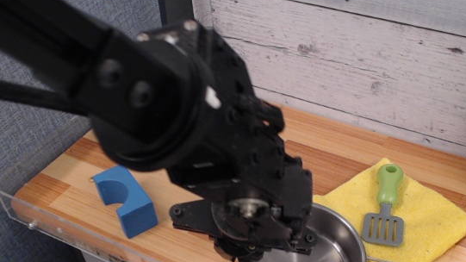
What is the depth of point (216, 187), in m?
0.225
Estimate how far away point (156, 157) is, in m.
0.178
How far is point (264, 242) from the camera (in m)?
0.358
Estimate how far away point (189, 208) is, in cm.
36.0
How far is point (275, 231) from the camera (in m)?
0.285
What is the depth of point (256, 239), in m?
0.301
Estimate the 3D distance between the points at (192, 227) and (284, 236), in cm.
8.5
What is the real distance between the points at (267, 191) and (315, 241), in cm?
13.4
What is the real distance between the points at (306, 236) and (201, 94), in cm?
20.1
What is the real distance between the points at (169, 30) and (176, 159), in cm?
5.5
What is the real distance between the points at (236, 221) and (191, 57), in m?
0.100
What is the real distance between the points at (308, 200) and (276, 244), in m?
0.080
